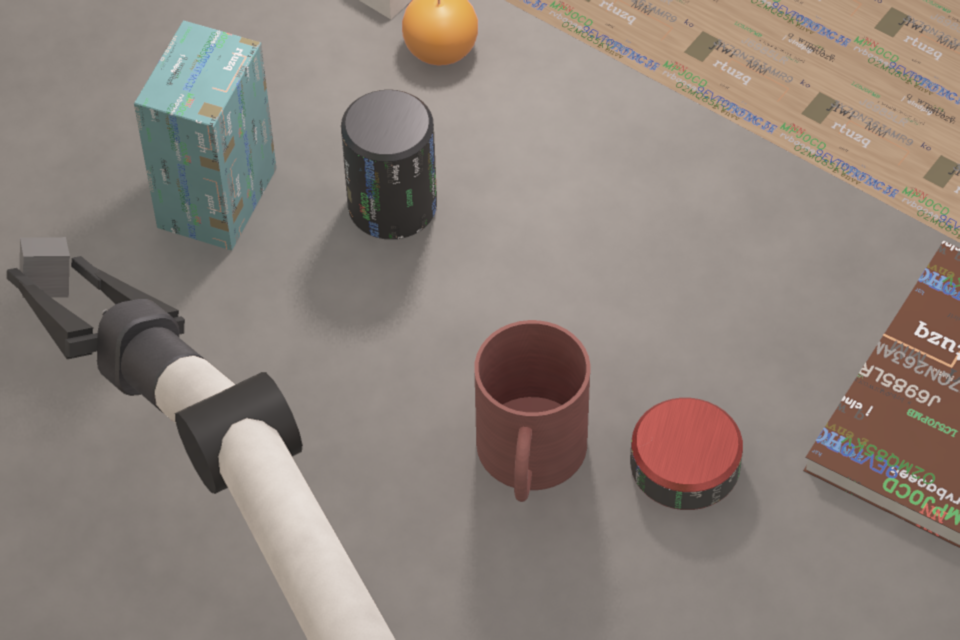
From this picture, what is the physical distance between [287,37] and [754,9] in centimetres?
121.1

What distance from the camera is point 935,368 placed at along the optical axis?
2026 millimetres

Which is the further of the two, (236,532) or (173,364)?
(236,532)

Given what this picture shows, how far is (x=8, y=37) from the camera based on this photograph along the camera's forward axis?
226.4 centimetres

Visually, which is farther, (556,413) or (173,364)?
(556,413)

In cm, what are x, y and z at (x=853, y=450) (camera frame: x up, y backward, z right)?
(-10.0, -198.3, 28.5)

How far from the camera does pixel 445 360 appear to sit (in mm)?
2061

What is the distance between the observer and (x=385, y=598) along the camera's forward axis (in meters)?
1.937

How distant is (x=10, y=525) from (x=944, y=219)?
59.43 inches

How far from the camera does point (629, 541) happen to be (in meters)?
1.963

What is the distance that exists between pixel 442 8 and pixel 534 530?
0.485 meters

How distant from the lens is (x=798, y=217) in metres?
2.139

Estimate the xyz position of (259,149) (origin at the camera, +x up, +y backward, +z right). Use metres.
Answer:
(0.139, -2.117, -0.180)

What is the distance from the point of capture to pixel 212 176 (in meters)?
2.050

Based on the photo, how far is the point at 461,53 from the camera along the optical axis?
7.255 feet

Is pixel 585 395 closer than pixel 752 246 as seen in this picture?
Yes

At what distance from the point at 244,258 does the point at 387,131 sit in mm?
169
